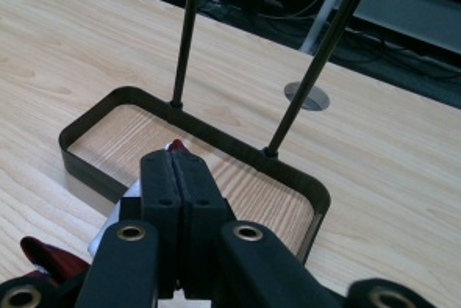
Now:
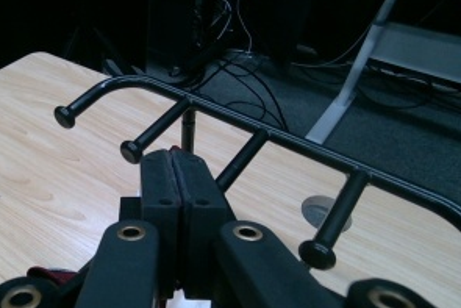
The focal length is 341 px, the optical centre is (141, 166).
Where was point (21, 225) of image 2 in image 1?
[1, 97]
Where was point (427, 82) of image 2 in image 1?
[380, 39]
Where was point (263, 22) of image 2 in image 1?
out of view
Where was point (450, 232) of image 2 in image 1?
[413, 112]
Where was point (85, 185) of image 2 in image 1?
[68, 65]
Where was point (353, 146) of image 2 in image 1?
hidden
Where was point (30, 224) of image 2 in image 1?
[12, 96]
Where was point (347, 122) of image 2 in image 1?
hidden
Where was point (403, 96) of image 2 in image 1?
[359, 51]
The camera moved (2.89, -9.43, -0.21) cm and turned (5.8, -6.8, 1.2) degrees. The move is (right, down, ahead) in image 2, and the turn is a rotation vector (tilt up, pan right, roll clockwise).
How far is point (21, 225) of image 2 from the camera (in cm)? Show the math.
In image 1: (1, 97)
Lens distortion: small
Corrected for the turn = (1, 97) rotated by (-5.8, 6.8, -1.2) degrees = (47, 137)
Parallax in y = 137 - 225 = -88 px
Pixels from centre = 137 - 166 = -29 px
Depth = (focal length * move down - pixels from centre * move ahead) / parallax = (341 * (-9.43) - (-29) * (-0.21)) / (-88) = (-3215.63 - 6.09) / (-88) = -3221.72 / (-88) = 36.6 cm
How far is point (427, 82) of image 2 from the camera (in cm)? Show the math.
In image 1: (380, 39)
Lens distortion: small
Corrected for the turn = (380, 39) rotated by (-5.8, 6.8, -1.2) degrees = (433, 61)
Parallax in y = 61 - 82 = -21 px
Pixels from centre = 61 - 166 = -105 px
Depth = (focal length * move down - pixels from centre * move ahead) / parallax = (341 * (-9.43) - (-105) * (-0.21)) / (-21) = (-3215.63 - 22.05) / (-21) = -3237.68 / (-21) = 154.2 cm
